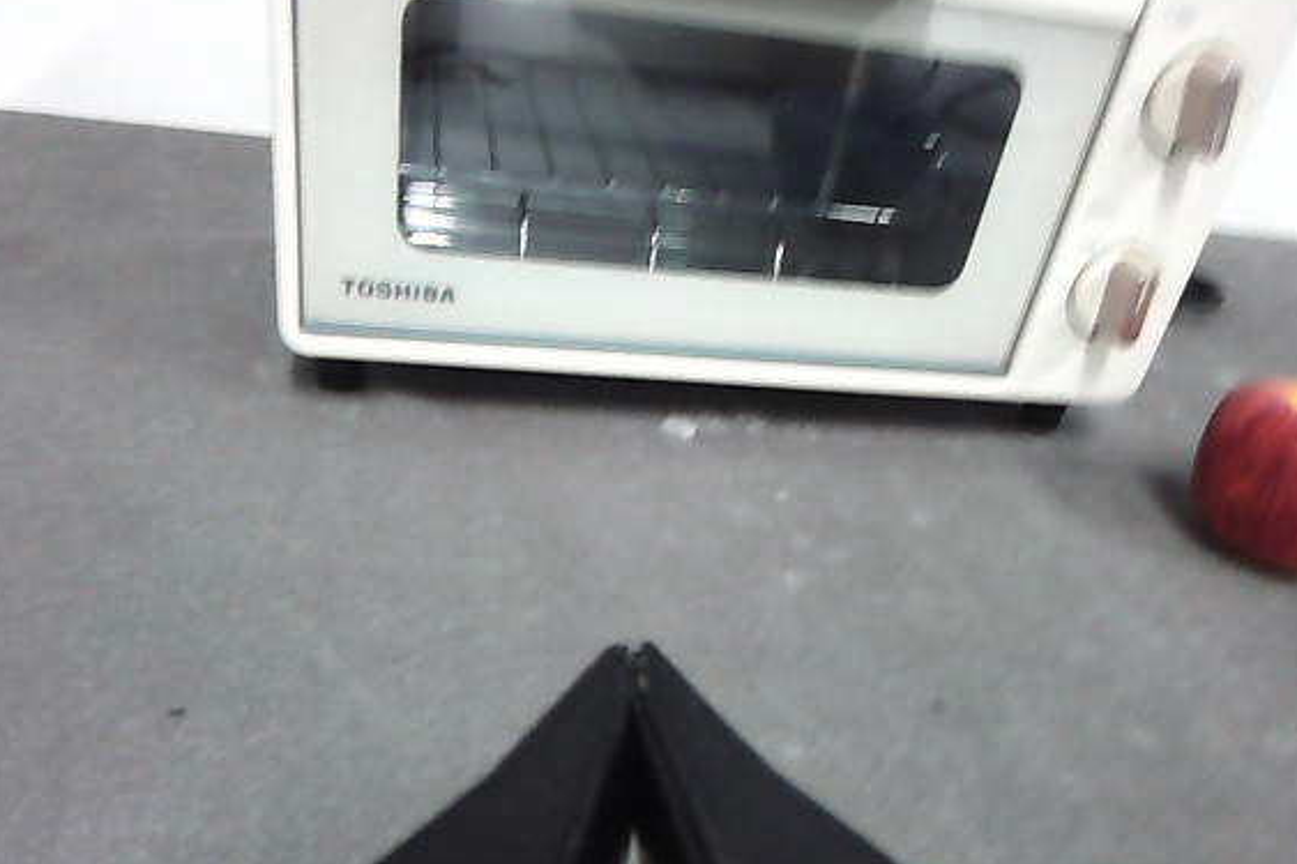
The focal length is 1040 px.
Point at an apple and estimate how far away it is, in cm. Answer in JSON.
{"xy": [1270, 478], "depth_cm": 39.9}
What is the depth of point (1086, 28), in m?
0.369
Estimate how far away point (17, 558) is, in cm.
31.5
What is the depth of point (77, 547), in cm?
32.4
